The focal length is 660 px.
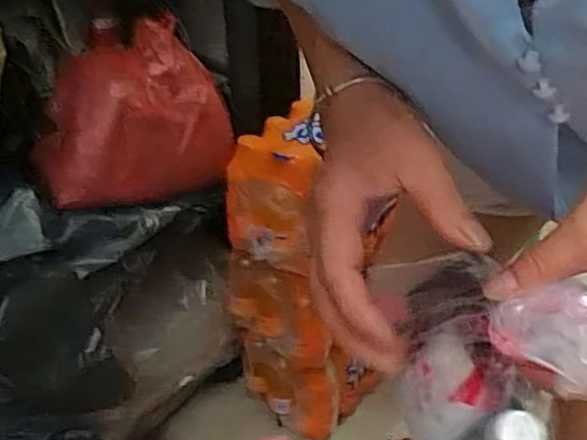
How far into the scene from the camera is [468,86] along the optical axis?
1.000 ft

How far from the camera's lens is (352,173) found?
1.025ft

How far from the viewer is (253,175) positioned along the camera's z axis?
80.4 cm

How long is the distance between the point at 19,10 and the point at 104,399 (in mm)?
442

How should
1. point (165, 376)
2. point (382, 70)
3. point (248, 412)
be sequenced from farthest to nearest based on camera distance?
point (248, 412)
point (165, 376)
point (382, 70)

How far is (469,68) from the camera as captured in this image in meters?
0.295

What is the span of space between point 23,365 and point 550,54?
61.6 centimetres

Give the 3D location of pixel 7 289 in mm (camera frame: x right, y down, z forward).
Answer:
(-290, 71, 683)

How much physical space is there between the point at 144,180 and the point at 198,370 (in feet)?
1.190

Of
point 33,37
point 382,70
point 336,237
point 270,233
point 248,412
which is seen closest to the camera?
point 336,237

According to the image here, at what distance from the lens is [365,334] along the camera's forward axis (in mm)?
296

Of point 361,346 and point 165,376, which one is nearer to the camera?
point 361,346

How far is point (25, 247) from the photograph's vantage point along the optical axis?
66.5 cm

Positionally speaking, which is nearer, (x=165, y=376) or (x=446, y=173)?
(x=446, y=173)

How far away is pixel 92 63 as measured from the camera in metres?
0.740

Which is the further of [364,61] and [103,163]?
[103,163]

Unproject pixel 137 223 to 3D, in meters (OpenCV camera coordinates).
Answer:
(-0.187, 0.004, 0.801)

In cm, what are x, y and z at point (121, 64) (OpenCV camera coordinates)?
(-18.8, -17.0, 73.2)

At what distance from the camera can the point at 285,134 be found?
2.740 ft

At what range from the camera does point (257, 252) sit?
0.856 metres

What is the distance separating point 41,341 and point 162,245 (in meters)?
0.202

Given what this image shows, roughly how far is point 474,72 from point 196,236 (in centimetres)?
66.3

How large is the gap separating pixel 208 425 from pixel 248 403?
9.5 centimetres
